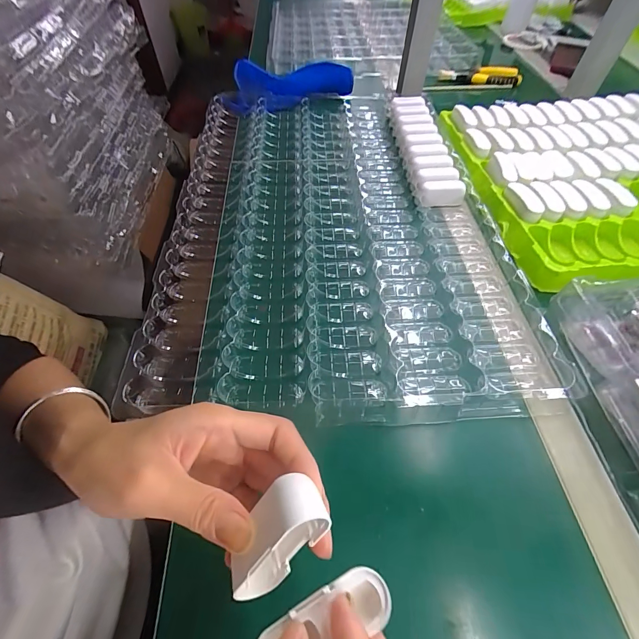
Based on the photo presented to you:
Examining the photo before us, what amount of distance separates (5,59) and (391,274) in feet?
2.256

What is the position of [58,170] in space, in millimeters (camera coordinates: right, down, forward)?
(-489, -280, 625)

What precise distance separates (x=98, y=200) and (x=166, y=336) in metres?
0.627

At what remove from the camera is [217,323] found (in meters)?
0.339

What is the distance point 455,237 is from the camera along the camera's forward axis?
42.0 centimetres

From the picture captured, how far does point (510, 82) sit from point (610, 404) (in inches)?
27.12

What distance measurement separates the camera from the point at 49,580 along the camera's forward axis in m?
0.256

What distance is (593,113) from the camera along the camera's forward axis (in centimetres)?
54.1

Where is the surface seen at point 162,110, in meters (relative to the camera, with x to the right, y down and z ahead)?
(-0.549, -0.734, 1.167)

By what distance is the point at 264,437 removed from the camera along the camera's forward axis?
184 mm

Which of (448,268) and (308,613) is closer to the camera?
(308,613)

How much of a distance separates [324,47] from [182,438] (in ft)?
3.134

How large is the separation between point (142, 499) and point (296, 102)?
628 millimetres

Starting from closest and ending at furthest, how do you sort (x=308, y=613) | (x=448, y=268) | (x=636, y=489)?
1. (x=308, y=613)
2. (x=636, y=489)
3. (x=448, y=268)

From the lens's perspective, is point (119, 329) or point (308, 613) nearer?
point (308, 613)

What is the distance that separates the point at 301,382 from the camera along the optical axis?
0.306 metres

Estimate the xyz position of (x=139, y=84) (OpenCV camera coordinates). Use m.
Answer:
(-0.512, -0.668, 0.947)

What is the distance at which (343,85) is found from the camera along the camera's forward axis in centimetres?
63.3

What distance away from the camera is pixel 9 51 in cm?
52.9

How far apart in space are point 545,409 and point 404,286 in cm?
17.6

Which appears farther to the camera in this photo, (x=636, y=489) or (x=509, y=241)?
(x=509, y=241)

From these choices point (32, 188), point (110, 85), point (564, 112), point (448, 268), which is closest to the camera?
point (448, 268)

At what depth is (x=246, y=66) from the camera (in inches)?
25.51
